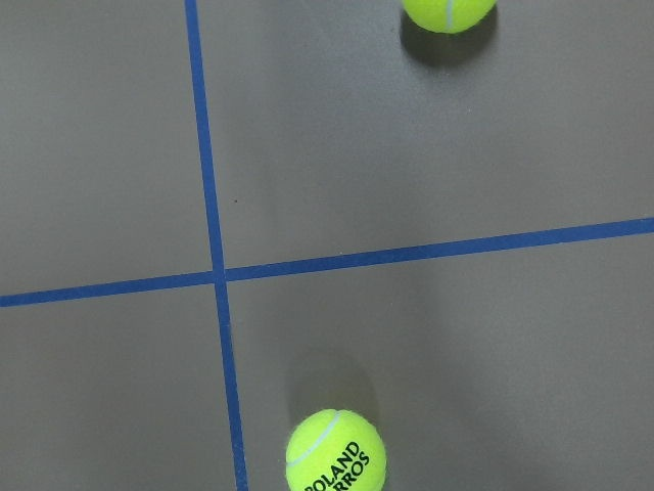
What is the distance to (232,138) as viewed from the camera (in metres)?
0.38

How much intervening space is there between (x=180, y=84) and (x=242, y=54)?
5.7cm

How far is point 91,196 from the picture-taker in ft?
1.31

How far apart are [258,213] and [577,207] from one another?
0.23m

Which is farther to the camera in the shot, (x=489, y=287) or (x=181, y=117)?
(x=181, y=117)

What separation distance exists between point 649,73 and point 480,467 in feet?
0.98

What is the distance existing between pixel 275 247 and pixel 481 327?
16.6 centimetres

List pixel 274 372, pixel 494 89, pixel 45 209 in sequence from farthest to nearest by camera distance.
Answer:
pixel 45 209
pixel 274 372
pixel 494 89

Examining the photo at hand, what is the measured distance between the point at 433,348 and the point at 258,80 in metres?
0.25

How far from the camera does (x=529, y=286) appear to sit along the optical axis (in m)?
0.34

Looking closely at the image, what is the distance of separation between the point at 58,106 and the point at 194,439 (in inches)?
11.99

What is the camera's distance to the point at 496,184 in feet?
1.11

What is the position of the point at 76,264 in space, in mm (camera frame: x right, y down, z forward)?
(-215, 18, 403)

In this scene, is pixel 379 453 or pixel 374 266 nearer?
pixel 379 453

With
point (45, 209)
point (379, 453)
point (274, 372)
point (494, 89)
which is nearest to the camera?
point (379, 453)

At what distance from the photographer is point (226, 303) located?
0.38 m

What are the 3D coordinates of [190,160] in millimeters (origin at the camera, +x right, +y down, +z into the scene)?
(-111, -68, 383)

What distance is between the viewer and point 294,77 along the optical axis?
0.36 meters

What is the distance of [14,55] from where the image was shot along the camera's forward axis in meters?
0.41

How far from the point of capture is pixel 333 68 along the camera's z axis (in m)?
0.36

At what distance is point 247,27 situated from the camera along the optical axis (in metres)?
0.37

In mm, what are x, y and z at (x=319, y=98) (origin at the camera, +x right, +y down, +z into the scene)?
(-6, -111, 362)
